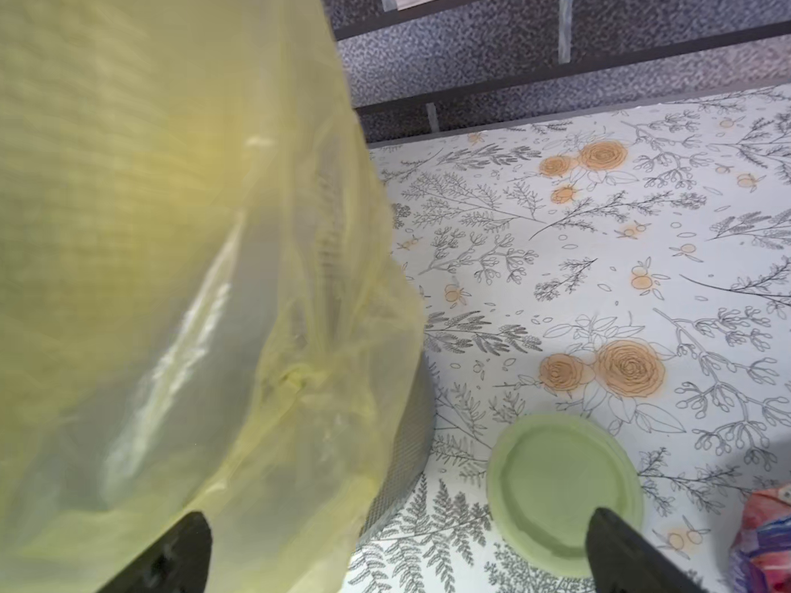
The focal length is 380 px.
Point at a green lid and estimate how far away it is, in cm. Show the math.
Position in the image: (560, 473)
Edges: (506, 540), (615, 439)
Apparent span = sqrt((615 - 506)^2 + (540 - 439)^2) = 149 px
Real span: about 8.2 cm
Depth = focal length * real span / apparent span = 380 * 8.2 / 149 = 20.9 cm
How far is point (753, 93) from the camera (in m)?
0.34
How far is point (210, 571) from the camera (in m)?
0.11
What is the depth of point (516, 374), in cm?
27.2
